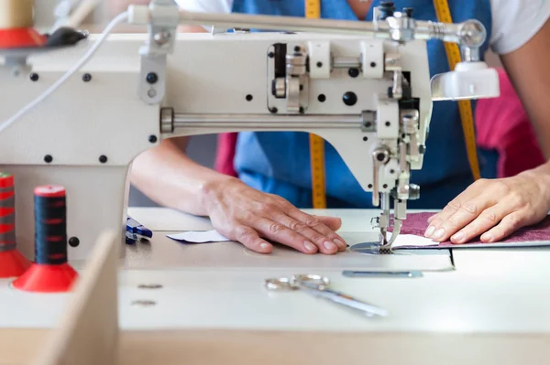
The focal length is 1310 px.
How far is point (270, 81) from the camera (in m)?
1.464
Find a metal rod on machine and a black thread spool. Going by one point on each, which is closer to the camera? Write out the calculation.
Metal rod on machine: at (257, 122), depth ≈ 147.3 cm
Black thread spool: at (49, 245), depth ≈ 133.4 cm
Depths: 133.4 < 147.3
Closer: black thread spool
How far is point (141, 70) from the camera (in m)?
1.446
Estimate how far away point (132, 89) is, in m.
1.454
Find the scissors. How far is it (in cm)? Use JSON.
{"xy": [323, 292], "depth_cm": 134.6}
